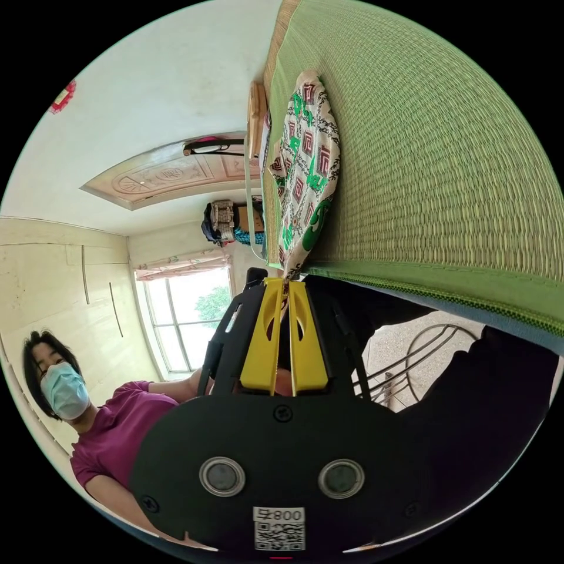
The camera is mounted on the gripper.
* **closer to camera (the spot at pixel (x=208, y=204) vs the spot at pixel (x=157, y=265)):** The spot at pixel (x=208, y=204)
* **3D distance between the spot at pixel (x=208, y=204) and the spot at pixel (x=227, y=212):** 30 centimeters
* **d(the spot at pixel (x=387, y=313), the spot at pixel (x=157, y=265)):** 367 centimeters
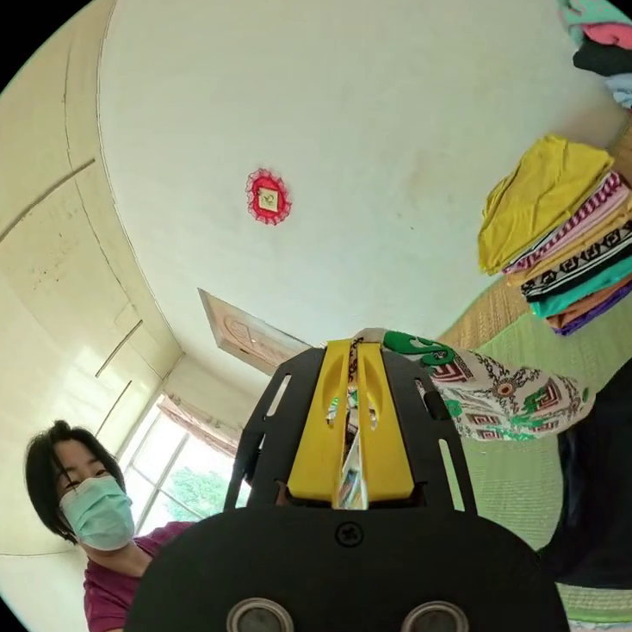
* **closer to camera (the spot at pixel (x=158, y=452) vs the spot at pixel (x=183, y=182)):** The spot at pixel (x=183, y=182)
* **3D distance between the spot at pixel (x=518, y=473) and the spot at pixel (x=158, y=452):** 457 centimeters
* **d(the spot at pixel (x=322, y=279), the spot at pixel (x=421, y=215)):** 66 centimeters
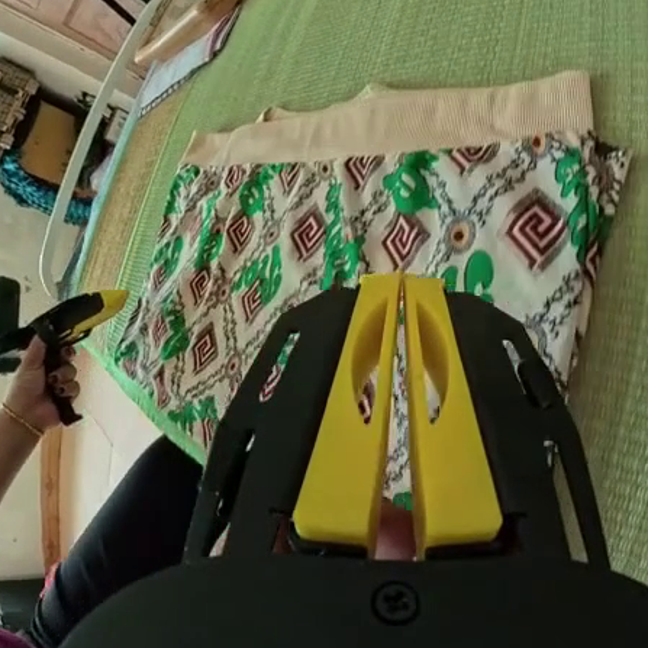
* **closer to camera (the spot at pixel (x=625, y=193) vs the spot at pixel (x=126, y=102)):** The spot at pixel (x=625, y=193)
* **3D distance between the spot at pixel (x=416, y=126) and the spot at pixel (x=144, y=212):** 59 centimeters
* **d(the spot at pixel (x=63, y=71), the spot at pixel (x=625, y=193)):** 250 centimeters
